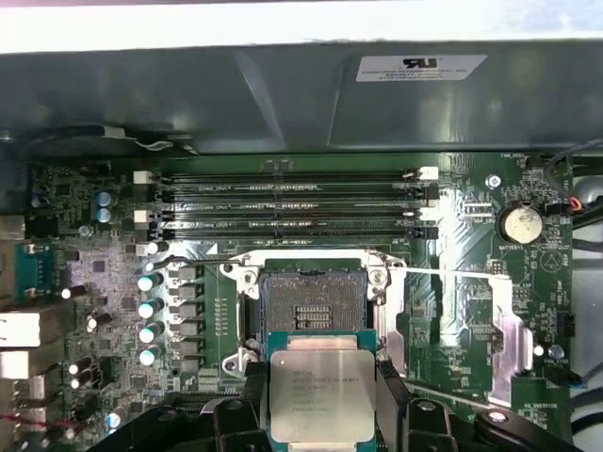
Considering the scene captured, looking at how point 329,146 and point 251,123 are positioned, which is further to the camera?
point 329,146

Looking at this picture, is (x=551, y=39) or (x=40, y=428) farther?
(x=40, y=428)

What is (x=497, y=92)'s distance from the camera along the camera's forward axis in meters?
0.115

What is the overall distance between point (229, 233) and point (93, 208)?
0.261ft

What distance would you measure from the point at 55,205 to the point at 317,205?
15.0 centimetres

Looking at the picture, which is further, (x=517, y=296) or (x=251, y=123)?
(x=517, y=296)

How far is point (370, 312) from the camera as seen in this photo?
0.202 metres

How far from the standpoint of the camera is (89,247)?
0.697 ft

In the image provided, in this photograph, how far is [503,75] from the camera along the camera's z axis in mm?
101

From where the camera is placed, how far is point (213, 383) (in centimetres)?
21.2

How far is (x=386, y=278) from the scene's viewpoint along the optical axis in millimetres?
200

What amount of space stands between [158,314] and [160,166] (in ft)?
0.274

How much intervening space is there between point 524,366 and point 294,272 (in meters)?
0.115

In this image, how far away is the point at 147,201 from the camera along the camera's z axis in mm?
194

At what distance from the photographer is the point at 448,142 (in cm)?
19.1

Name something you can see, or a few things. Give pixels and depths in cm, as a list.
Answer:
- flat square silvery-tan cpu (321, 402): 15.1 cm

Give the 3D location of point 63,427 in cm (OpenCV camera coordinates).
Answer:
(-13.5, 11.3, 21.1)

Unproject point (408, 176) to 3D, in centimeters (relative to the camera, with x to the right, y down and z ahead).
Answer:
(5.8, -2.8, 19.9)
